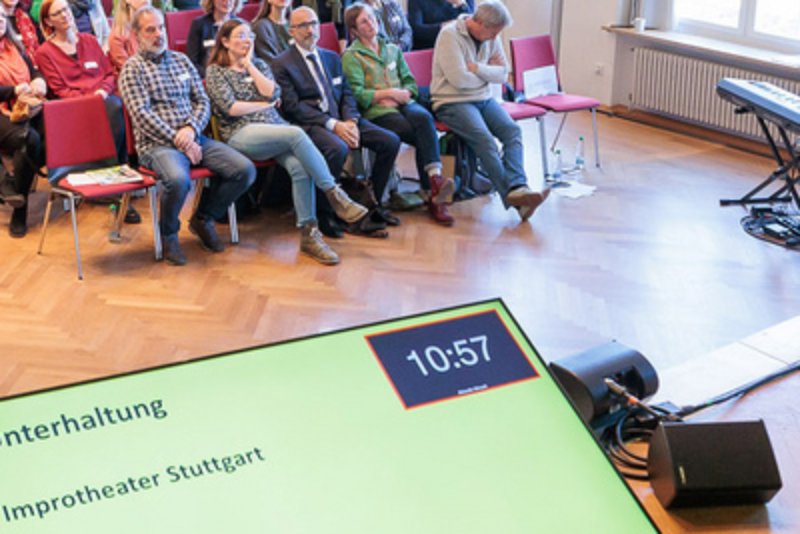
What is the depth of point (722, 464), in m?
3.105
